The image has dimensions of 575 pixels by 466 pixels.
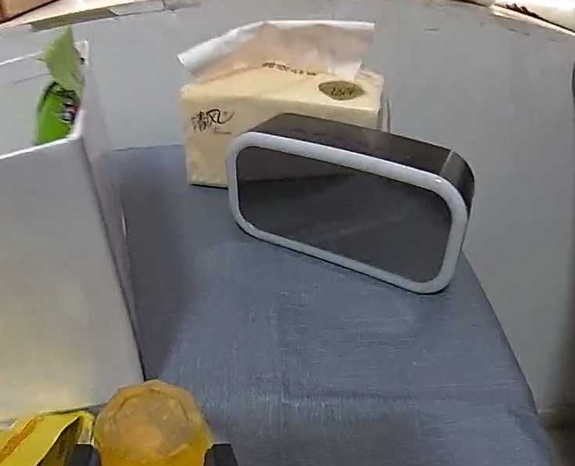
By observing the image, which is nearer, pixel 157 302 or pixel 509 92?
pixel 157 302

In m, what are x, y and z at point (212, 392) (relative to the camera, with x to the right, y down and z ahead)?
(-0.031, 0.069, 0.198)

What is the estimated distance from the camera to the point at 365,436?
0.604 feet

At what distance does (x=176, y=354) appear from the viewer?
0.707 feet

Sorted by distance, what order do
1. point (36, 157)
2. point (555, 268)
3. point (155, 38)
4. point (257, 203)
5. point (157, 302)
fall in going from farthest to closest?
point (555, 268) → point (155, 38) → point (257, 203) → point (157, 302) → point (36, 157)

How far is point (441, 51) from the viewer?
18.79 inches

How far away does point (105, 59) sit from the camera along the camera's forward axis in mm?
455

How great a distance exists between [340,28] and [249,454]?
255mm

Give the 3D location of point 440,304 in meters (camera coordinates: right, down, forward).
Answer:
(0.085, 0.035, 0.254)

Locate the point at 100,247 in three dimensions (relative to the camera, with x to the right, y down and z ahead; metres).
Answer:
(-0.061, 0.004, 0.149)

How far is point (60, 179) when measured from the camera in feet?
0.433

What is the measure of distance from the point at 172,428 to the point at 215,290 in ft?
0.479

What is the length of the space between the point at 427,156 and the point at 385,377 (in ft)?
0.375

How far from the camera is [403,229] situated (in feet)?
0.807

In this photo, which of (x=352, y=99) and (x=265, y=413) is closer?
(x=265, y=413)

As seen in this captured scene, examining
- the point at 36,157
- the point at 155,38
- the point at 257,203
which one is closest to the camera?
the point at 36,157

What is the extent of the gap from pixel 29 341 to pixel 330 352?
0.134 metres

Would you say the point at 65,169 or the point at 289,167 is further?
the point at 289,167

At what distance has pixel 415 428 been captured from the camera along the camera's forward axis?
0.618ft

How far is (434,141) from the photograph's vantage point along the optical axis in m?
0.530

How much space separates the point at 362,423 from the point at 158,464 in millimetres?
110

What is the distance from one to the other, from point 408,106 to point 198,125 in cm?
27.5

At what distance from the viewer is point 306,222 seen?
27.5cm
